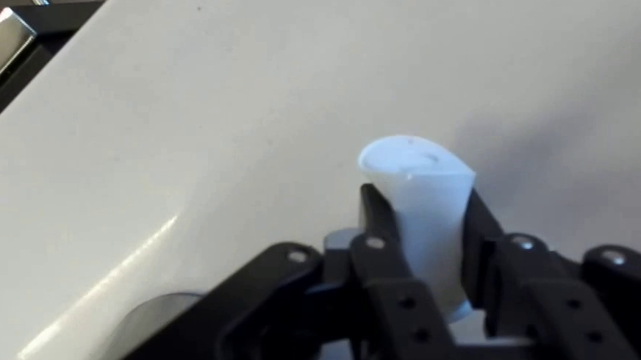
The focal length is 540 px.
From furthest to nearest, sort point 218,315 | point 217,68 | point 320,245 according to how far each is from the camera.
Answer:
point 320,245 → point 217,68 → point 218,315

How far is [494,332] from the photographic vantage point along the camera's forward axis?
13.0 cm

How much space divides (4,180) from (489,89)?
0.216 m

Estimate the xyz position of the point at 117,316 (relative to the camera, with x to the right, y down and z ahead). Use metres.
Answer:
(-0.100, 0.067, 0.267)

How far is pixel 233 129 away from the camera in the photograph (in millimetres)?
232

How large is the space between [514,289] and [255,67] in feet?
0.484

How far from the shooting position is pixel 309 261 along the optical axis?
0.391 feet

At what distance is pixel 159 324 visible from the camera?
232 mm

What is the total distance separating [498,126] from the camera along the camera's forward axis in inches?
9.13

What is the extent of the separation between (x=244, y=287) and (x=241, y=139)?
132 millimetres

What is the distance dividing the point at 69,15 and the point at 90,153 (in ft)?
0.394

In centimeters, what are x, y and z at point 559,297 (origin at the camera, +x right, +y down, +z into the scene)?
(4.4, 2.2, 10.0)

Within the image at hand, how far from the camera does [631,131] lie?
0.233 m

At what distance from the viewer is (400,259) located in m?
0.122

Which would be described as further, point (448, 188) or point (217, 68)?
point (217, 68)

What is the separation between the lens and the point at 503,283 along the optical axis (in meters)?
0.119

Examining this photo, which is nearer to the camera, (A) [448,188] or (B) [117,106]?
(A) [448,188]

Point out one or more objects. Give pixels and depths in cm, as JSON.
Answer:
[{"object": "pod", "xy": [428, 212], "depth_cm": 15.4}]
